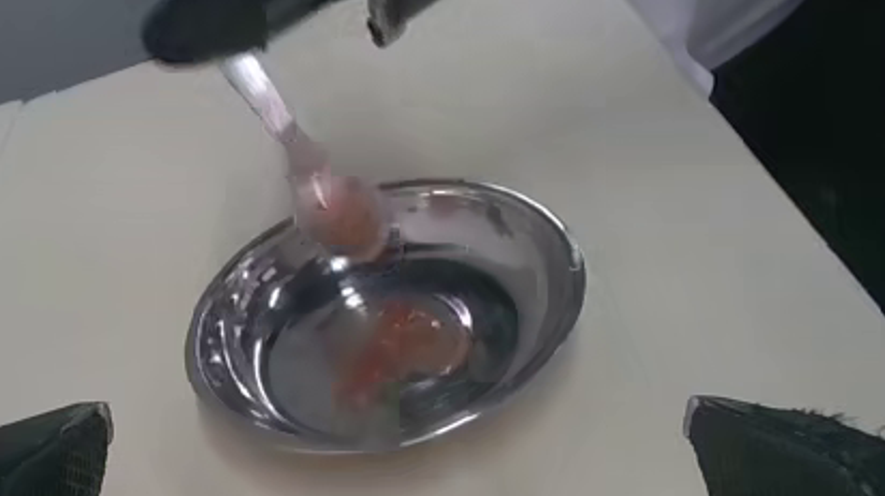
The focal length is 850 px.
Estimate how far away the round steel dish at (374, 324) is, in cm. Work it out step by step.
True size ~ 13.6 cm
Edges: (196, 389), (579, 250)
Size in the image = sqrt((579 - 196)**2 + (389 - 250)**2) = 407 px
Depth = focal length * true size / size in the image = 850 * 13.6 / 407 = 28.4 cm
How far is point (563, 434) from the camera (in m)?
0.254
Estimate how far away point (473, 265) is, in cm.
31.4
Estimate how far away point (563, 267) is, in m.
0.281
